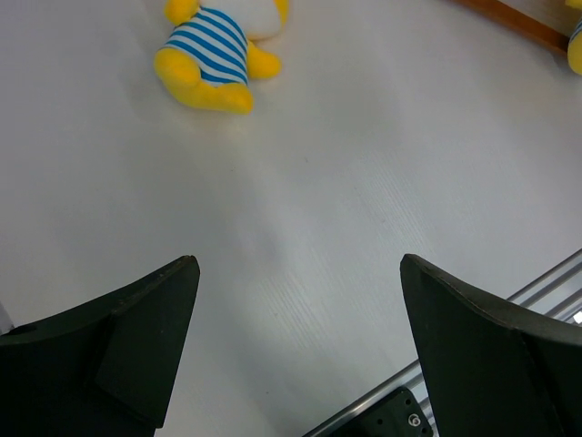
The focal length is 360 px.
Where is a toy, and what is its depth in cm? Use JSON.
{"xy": [209, 58], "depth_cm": 32.9}
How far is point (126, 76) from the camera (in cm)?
38.0
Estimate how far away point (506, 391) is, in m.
0.073
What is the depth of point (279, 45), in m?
0.408
